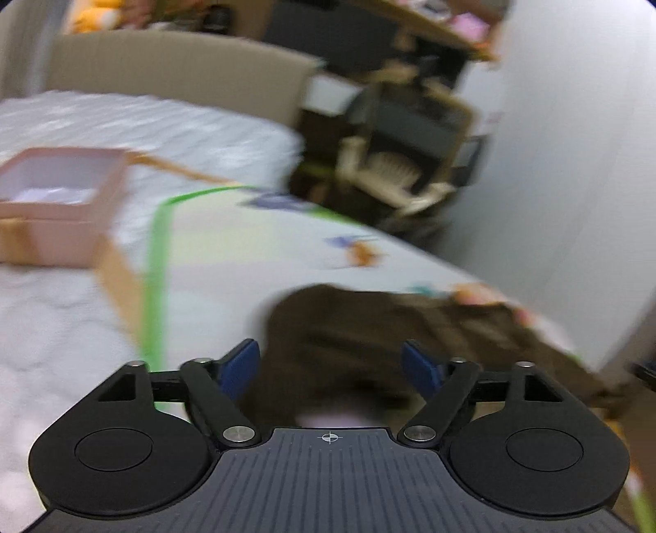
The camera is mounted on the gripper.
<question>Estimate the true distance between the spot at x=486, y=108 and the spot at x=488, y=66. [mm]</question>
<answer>252 millimeters.</answer>
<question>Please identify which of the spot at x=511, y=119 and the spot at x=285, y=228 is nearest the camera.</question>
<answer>The spot at x=285, y=228.</answer>
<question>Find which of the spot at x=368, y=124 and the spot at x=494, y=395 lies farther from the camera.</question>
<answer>The spot at x=368, y=124.</answer>
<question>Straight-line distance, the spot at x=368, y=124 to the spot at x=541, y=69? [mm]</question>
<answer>898 millimeters.</answer>
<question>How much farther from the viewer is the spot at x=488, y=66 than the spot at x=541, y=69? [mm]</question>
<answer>292 millimeters.</answer>
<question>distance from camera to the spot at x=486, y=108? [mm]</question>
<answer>1302 millimeters.</answer>
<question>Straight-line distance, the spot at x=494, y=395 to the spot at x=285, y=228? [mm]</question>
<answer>330 millimeters.</answer>
